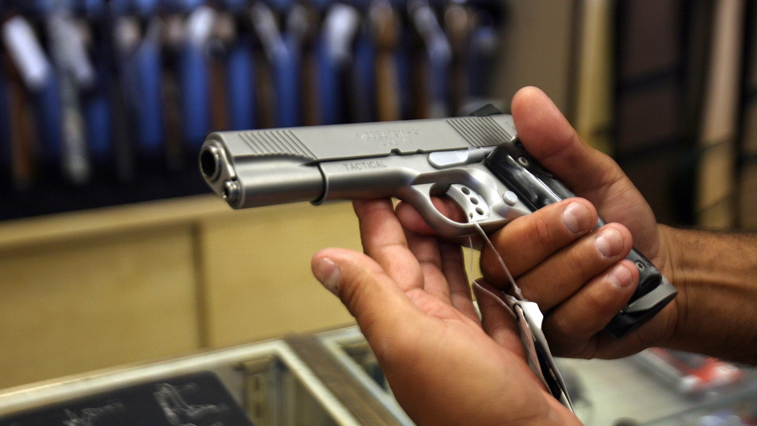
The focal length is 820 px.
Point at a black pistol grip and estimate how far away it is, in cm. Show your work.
Pixel: (555, 192)
Opposite edges: (497, 146), (656, 311)
Apparent size = sqrt((656 - 497)^2 + (311 - 146)^2) = 229 px
Physical size: about 10.3 cm
Depth = focal length * physical size / apparent size = 820 * 10.3 / 229 = 36.9 cm
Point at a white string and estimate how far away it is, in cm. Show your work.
Pixel: (501, 262)
Opposite edges: (475, 222), (523, 299)
Apparent size = sqrt((523 - 475)^2 + (299 - 222)^2) = 91 px
Physical size: about 4.1 cm
Depth = focal length * physical size / apparent size = 820 * 4.1 / 91 = 36.9 cm
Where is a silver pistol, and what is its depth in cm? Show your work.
Pixel: (412, 179)
Opposite edges: (211, 133), (673, 289)
Apparent size = sqrt((673 - 211)^2 + (289 - 133)^2) = 488 px
Physical size: about 21.4 cm
Depth = focal length * physical size / apparent size = 820 * 21.4 / 488 = 36.0 cm
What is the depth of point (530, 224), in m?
0.358
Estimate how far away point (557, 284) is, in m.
0.366
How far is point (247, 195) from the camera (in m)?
0.318
